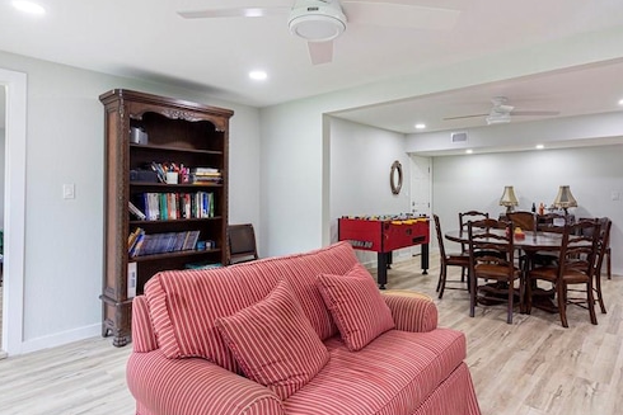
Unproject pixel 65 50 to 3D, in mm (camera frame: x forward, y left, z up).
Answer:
(2988, 1822, 1167)

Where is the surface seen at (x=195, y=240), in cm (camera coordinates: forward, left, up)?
(389, 113, -33)

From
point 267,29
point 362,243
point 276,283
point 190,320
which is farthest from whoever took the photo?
point 362,243

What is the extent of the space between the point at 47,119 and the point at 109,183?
2.18ft

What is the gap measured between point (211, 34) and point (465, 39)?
5.79 ft

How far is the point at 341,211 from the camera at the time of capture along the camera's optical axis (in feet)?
18.8

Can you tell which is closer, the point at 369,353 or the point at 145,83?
the point at 369,353

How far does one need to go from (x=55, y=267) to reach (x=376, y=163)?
465 cm

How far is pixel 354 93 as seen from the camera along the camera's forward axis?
3.96 metres

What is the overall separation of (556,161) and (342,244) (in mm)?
5850

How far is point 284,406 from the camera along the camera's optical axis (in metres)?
1.41

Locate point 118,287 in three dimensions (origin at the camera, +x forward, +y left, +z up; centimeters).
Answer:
(325, 157, -65)

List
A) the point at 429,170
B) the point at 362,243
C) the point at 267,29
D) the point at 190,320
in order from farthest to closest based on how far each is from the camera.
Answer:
the point at 429,170 > the point at 362,243 > the point at 267,29 > the point at 190,320

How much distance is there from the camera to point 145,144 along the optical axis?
3.43 metres

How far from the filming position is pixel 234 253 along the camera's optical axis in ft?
14.5

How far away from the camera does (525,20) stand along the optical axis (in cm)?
248

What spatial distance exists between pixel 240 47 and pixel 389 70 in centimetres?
130

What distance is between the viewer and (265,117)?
189 inches

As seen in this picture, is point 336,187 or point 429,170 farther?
point 429,170

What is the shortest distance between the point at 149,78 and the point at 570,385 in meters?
4.10

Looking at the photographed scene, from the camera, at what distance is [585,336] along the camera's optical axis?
10.9 feet

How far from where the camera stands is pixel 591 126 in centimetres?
524

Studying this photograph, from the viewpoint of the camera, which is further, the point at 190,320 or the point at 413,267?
the point at 413,267
